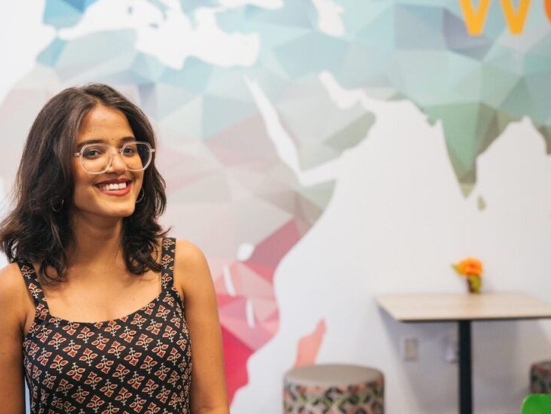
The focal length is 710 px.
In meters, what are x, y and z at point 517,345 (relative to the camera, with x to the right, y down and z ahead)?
(1.28, 0.73, 3.67)

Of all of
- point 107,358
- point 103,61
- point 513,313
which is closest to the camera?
point 107,358

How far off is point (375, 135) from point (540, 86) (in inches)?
35.8

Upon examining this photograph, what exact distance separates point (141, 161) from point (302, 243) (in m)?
2.10

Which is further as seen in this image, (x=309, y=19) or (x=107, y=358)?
(x=309, y=19)

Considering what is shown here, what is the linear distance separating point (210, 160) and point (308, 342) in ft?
3.45

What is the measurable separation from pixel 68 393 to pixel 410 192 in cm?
248

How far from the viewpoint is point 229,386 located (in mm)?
3637

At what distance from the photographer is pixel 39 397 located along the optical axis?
1469 mm

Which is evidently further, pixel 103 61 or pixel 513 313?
pixel 103 61

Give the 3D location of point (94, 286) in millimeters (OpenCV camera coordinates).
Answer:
(-383, 169, 1549)

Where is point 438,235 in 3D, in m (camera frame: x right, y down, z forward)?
(0.84, 0.15, 3.62)

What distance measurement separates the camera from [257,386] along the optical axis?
3.64m

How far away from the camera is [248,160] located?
142 inches

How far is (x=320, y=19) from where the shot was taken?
11.8 ft

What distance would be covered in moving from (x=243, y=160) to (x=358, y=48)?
82cm

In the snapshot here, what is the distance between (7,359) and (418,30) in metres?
2.76

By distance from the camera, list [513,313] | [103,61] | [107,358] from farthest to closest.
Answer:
[103,61]
[513,313]
[107,358]

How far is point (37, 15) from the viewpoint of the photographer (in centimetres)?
357

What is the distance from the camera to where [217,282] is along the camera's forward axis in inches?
142

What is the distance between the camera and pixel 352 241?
362 centimetres

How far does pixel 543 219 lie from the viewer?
3.62 m

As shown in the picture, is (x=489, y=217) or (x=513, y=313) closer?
(x=513, y=313)
